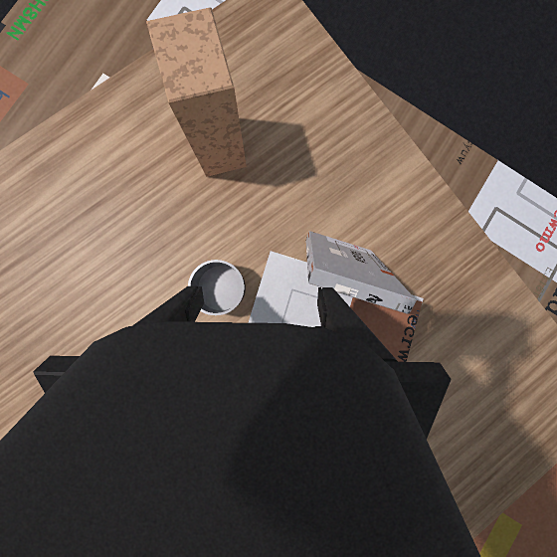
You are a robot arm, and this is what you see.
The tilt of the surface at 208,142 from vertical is 0°.
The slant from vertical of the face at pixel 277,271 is 90°.
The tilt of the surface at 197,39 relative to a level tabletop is 0°.
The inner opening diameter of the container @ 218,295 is 33 mm.
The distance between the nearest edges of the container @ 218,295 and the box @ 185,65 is 64 mm.
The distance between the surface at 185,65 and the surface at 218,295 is 129 mm.
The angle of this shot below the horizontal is 86°.
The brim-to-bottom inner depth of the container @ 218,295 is 19 mm.
